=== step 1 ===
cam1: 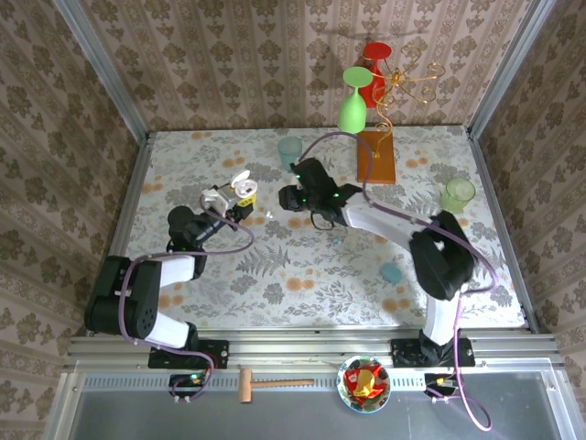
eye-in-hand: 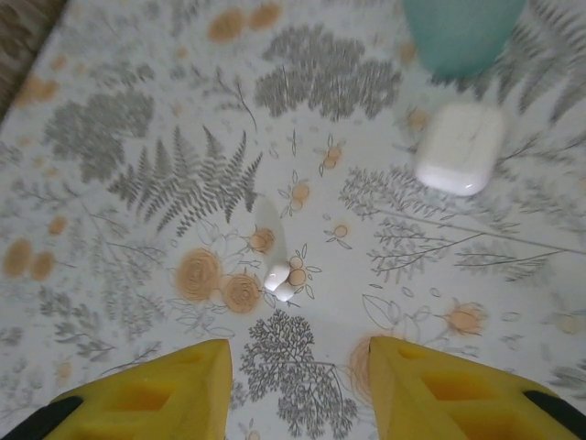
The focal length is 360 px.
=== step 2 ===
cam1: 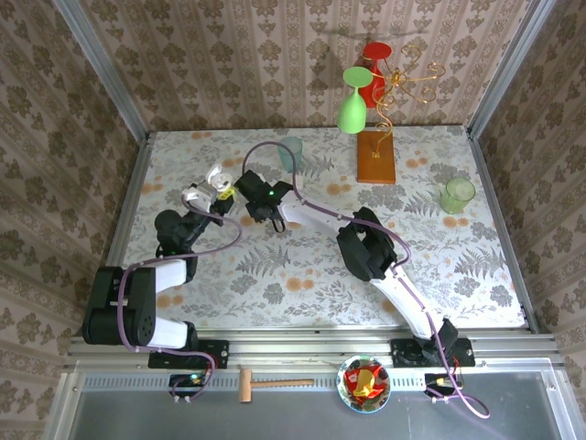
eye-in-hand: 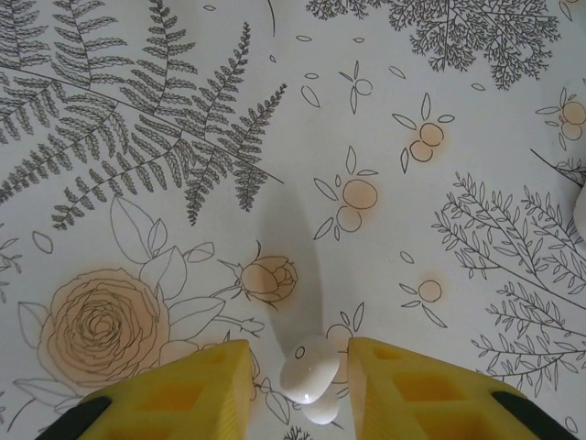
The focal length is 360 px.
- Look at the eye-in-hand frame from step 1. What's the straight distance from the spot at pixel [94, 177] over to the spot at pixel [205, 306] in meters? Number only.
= 0.186
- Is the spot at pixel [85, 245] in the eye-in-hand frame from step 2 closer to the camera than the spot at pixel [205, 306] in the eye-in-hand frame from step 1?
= yes
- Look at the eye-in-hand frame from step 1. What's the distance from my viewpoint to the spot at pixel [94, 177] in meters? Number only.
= 0.344
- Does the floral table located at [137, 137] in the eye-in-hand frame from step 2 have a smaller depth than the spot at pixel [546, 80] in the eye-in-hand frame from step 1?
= yes
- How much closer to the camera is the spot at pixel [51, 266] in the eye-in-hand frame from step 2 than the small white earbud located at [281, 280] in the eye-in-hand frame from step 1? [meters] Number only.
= 0.113
